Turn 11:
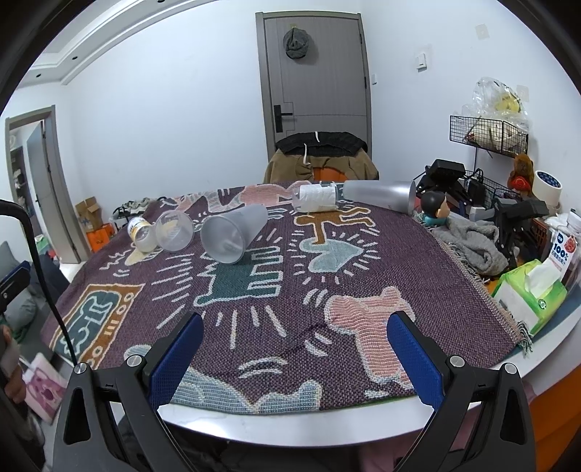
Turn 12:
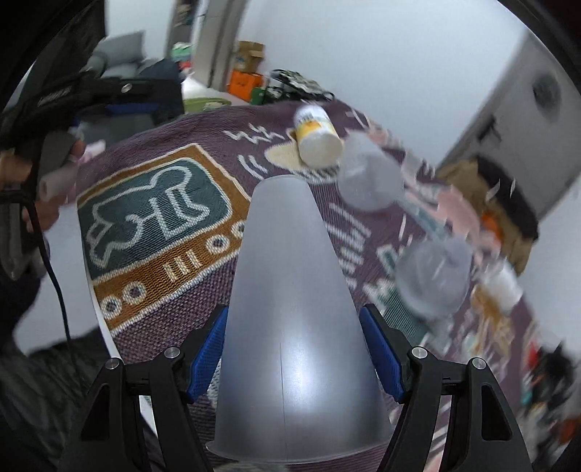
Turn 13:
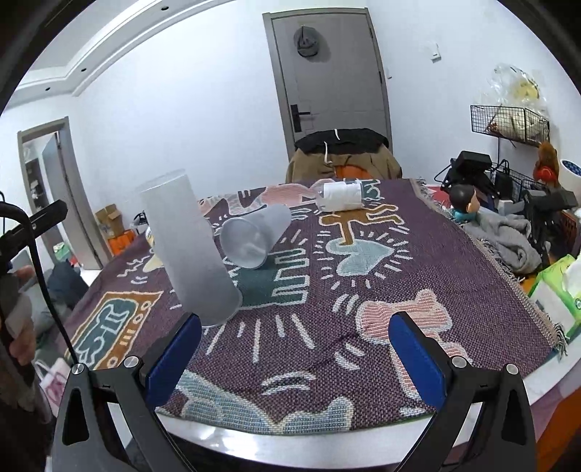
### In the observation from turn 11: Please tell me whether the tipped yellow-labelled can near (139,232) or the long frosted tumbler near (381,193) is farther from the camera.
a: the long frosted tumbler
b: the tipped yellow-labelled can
a

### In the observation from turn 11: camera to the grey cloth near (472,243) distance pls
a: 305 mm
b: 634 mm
a

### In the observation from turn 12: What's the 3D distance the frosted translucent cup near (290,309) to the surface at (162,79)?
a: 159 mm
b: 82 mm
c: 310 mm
a

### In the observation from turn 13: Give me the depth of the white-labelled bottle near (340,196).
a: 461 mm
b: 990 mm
a

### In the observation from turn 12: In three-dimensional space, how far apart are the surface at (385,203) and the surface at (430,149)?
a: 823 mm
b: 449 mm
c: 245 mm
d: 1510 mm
d

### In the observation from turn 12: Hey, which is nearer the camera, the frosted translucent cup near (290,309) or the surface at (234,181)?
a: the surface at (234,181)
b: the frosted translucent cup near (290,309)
b

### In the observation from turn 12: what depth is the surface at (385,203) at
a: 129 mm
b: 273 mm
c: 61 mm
b

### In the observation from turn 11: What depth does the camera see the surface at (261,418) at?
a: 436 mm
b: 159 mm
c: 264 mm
b

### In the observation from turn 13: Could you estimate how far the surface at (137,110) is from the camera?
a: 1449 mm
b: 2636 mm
a

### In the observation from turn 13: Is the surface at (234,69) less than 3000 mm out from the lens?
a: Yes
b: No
a

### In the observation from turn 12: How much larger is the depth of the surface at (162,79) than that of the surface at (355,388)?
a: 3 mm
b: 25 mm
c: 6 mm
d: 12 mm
b

